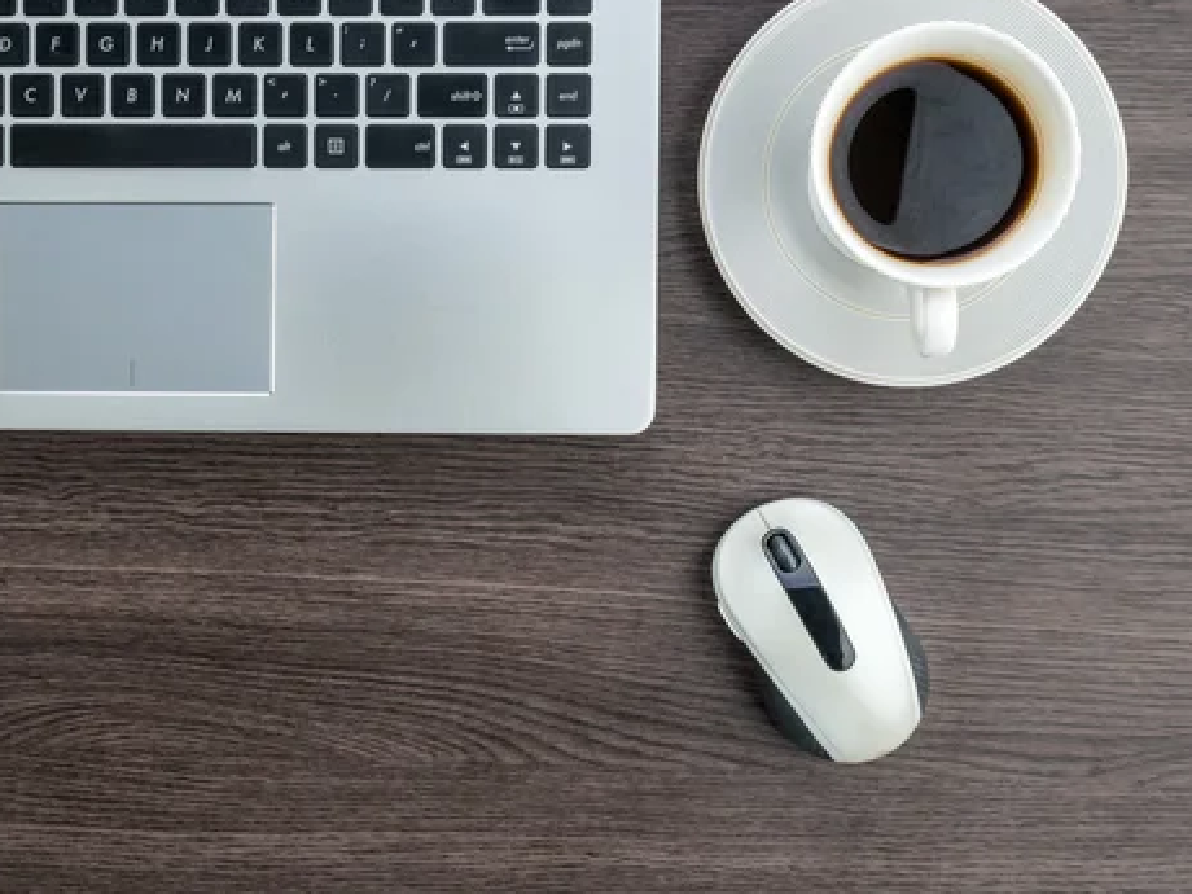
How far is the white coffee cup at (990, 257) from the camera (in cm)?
51.5
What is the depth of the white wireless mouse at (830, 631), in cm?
56.9
